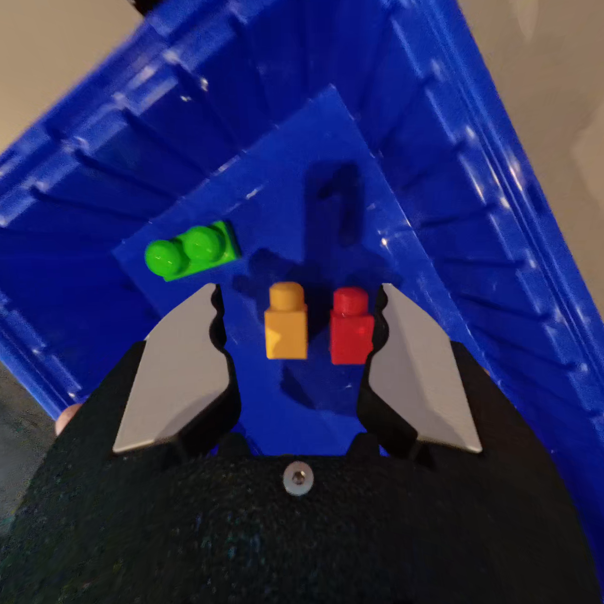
[request] How far apart are pixel (x=62, y=340) and pixel (x=518, y=298) in real space, point to point in inches? A rough figure will do. Answer in a sentence.
[reply] That's roughly 11 inches.
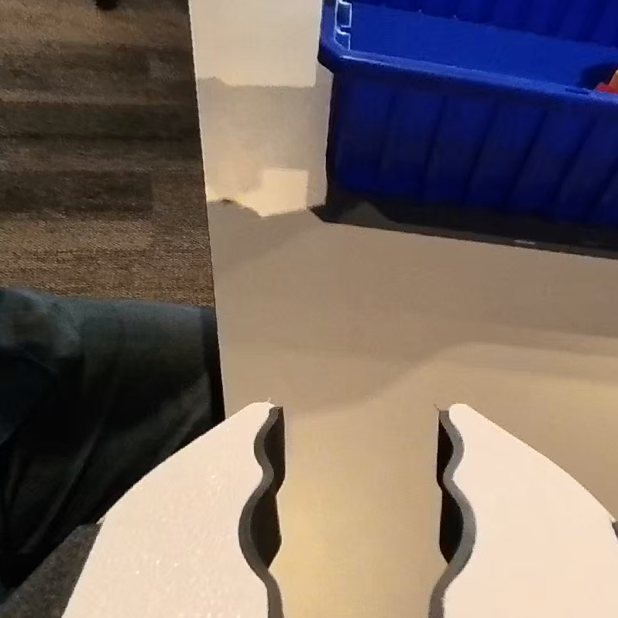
[request] How far apart are pixel (x=599, y=467) and pixel (x=152, y=44) in real space, point to point in inches? A rough figure will do. Answer in a sentence.
[reply] That's roughly 77 inches.
